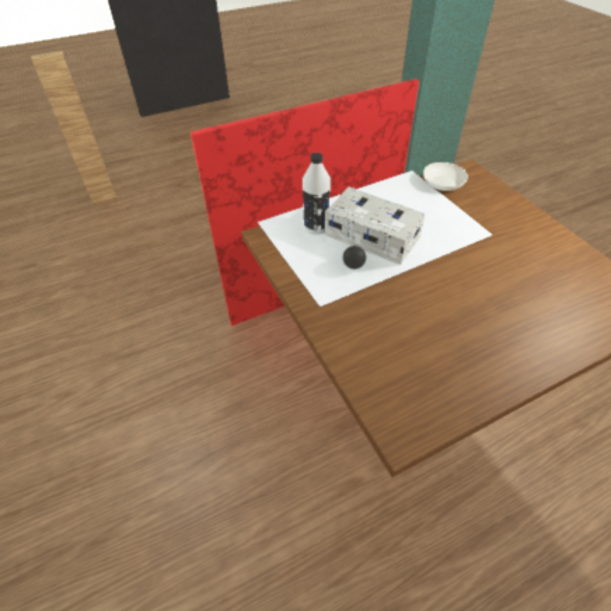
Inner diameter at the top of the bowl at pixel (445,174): 12 cm
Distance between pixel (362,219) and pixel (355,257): 11 cm
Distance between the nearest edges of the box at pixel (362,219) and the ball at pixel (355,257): 3 cm
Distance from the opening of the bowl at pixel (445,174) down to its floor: 3 cm
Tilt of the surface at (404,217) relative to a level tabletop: 0°
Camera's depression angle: 49°
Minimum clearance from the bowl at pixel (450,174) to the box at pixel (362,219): 20 cm
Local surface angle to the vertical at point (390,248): 0°
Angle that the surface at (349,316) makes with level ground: 0°
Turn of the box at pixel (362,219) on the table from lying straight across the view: 32°
